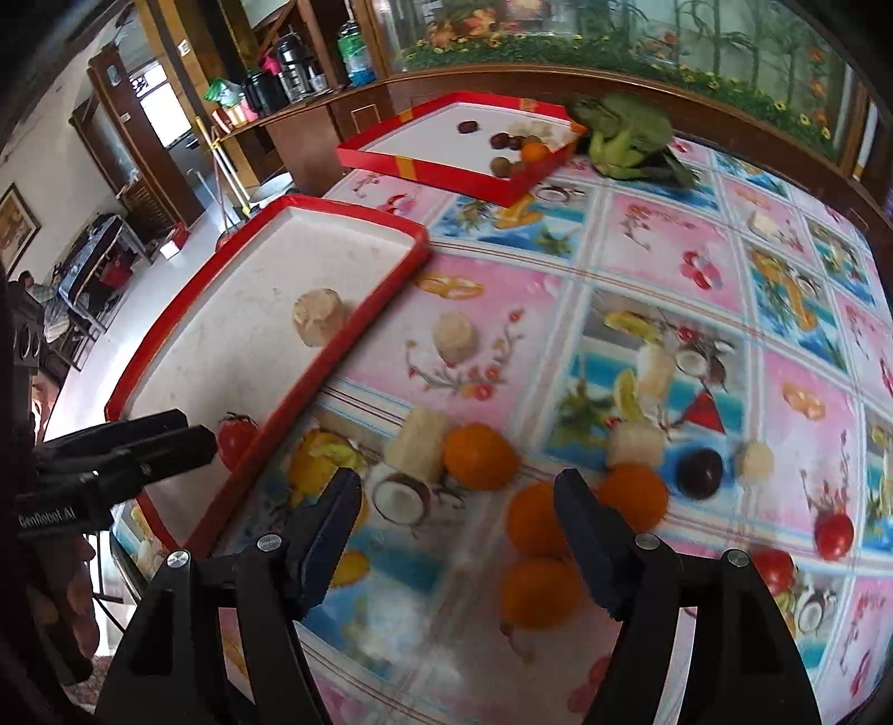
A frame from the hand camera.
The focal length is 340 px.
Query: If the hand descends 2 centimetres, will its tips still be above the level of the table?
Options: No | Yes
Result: Yes
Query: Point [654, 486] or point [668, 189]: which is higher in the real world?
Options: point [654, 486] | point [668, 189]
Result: point [654, 486]
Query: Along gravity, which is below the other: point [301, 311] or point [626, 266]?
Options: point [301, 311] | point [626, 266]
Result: point [626, 266]
